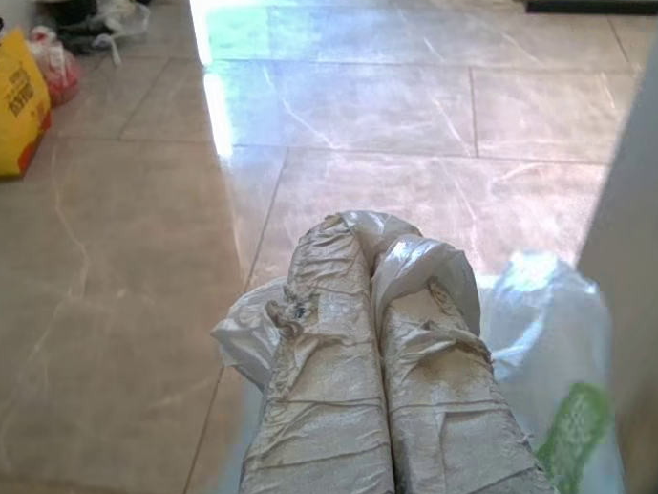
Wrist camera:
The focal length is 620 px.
What distance is there between the spot at pixel (x=233, y=171) and the spot at pixel (x=59, y=75)? Answer: A string stretched from the spot at pixel (x=233, y=171) to the spot at pixel (x=59, y=75) would measure 0.55 m.
When you look at this picture and think about how far things are from the camera, which would you say is nearer, the spot at pixel (x=31, y=250) or the spot at pixel (x=232, y=79)? Answer: The spot at pixel (x=31, y=250) and the spot at pixel (x=232, y=79) differ in depth, and the closer of them is the spot at pixel (x=31, y=250).
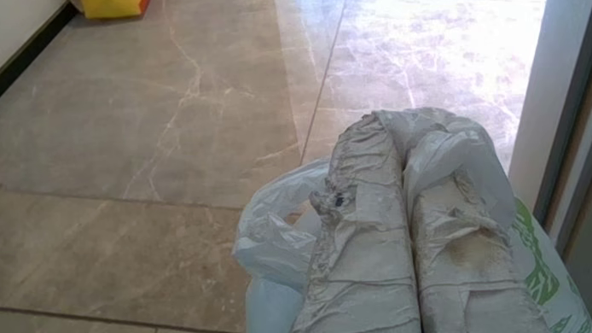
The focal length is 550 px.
What distance is there between the spot at pixel (x=195, y=46) and the spot at pixel (x=27, y=308)? Answer: A string stretched from the spot at pixel (x=195, y=46) to the spot at pixel (x=27, y=308) would measure 0.78 m.
When you look at this picture and think about how far things are from the camera, which would you say is nearer, the spot at pixel (x=248, y=130) or the spot at pixel (x=204, y=35)? Answer: The spot at pixel (x=248, y=130) and the spot at pixel (x=204, y=35) differ in depth, and the closer of them is the spot at pixel (x=248, y=130).
